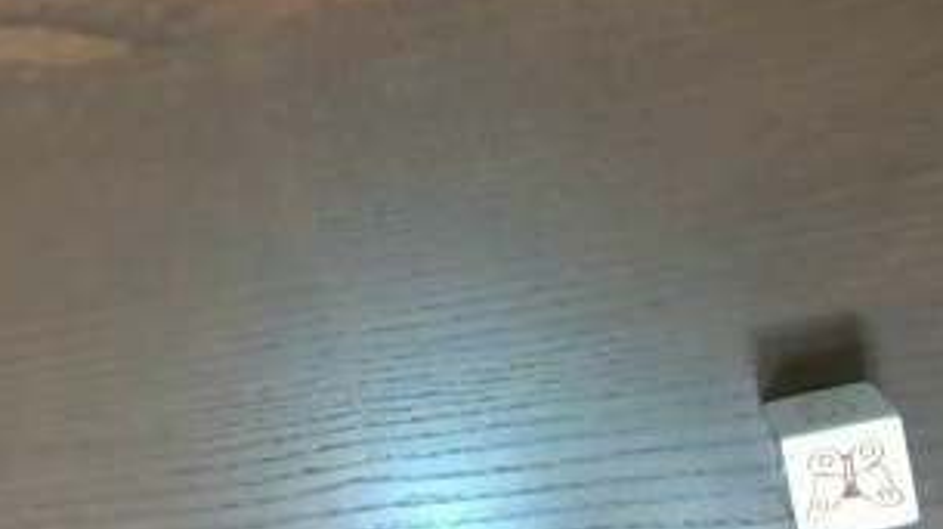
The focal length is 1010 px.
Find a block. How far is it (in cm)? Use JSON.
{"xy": [836, 425], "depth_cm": 24.7}
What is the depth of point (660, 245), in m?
0.274
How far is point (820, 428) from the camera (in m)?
0.250
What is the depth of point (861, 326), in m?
0.274
